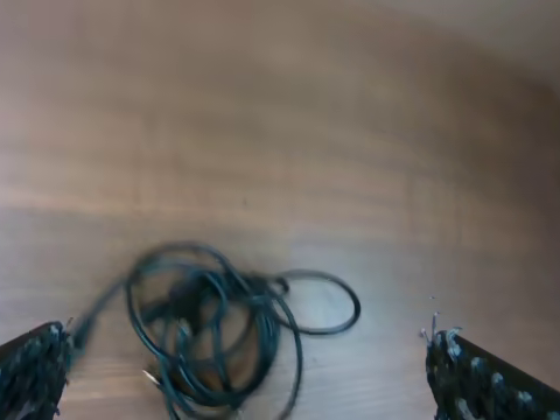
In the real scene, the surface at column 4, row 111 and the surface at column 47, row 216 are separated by 9.3 cm, point to point.
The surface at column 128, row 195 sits 33.3 cm from the camera.
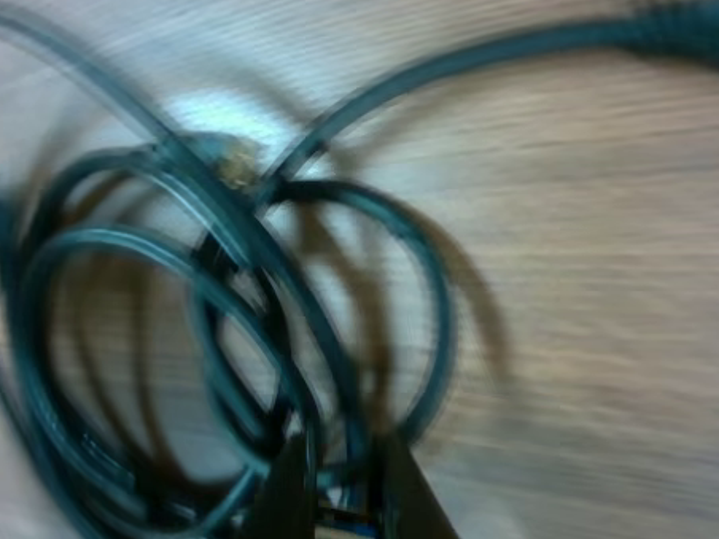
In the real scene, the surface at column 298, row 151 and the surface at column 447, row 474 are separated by 8.6 cm, point to point.
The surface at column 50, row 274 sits 17.1 cm from the camera.
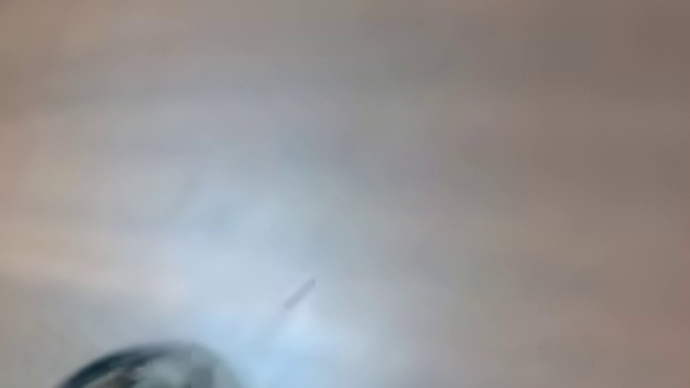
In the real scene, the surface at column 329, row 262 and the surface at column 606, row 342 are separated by 14.2 cm, point to point.
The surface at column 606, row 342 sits 37.7 cm from the camera.
